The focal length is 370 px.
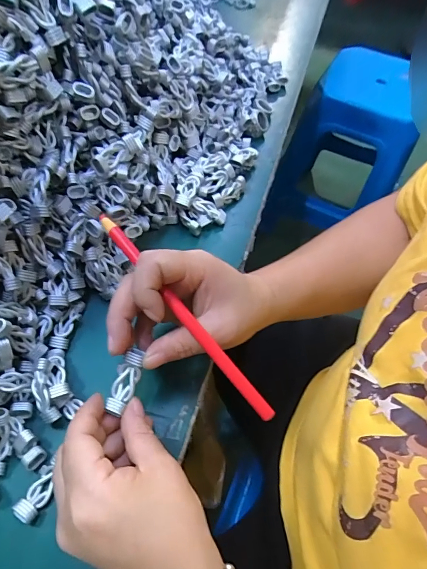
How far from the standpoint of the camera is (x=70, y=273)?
0.952 feet

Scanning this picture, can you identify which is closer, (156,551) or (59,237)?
(156,551)

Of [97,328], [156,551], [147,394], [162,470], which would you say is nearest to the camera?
[156,551]

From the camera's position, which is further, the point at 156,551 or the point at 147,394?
the point at 147,394

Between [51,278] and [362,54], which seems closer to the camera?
[51,278]

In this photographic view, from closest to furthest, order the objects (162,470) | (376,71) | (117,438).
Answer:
(162,470)
(117,438)
(376,71)

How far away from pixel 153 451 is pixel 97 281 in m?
0.155

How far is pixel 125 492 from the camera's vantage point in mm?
172

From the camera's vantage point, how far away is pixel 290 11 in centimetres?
62.2

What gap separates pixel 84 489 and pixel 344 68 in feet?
3.528

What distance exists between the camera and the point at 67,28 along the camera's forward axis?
284 mm

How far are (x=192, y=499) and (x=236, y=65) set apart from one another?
1.573ft

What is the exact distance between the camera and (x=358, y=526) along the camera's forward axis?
17.3 cm

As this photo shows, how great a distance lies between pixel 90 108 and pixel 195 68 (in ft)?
0.399

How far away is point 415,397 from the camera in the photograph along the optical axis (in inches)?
7.89

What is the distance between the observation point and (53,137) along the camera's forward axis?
0.298 m

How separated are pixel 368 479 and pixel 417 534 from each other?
3.4cm

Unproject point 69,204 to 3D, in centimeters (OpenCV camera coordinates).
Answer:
(-11.6, -6.3, 28.9)

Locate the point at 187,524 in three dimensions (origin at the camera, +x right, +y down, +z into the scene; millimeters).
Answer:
(-14, 125, 178)

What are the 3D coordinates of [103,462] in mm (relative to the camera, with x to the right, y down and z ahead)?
(-58, 93, 179)

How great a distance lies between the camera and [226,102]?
44.3cm

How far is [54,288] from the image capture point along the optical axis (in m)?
0.282

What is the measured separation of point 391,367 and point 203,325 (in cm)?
11.5
